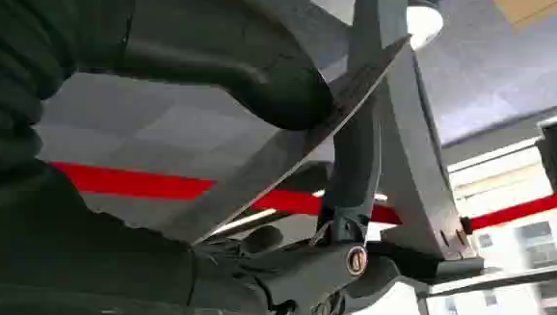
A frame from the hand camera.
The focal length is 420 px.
[request] what depth is pixel column 525, row 287 at
Report lengths in meters. Tell me briefly.
[reply] Close to 2.82 metres.
[request] What's the distance between pixel column 525, row 287 and pixel column 398, row 126? Report lengths in meters. Tell me briefly.
[reply] roughly 2.47 metres
[request] Checking: how far is pixel column 398, row 126 from my camera right now? Report lengths in meters. Tell me briefly.
[reply] Looks like 1.12 metres.
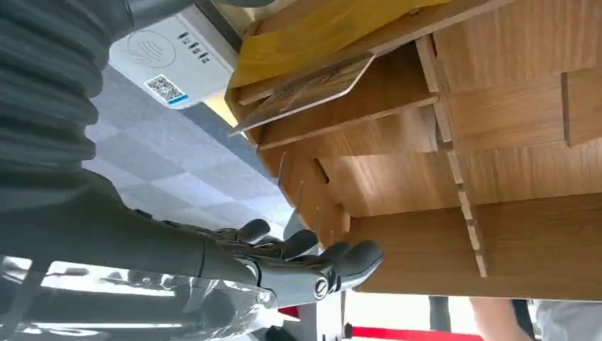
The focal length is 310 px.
[request] what depth is pixel column 497, row 25 at
Report lengths in meters. Tell me briefly.
[reply] Close to 0.12 metres.
[request] What's the distance between pixel column 468, row 138 and pixel column 204, row 14? Report lengths in meters. Tell me briefly.
[reply] roughly 0.17 metres
[request] Checking: how far is pixel column 204, row 14 from my camera right now? Report lengths in meters. Tell me briefly.
[reply] Looks like 0.18 metres.
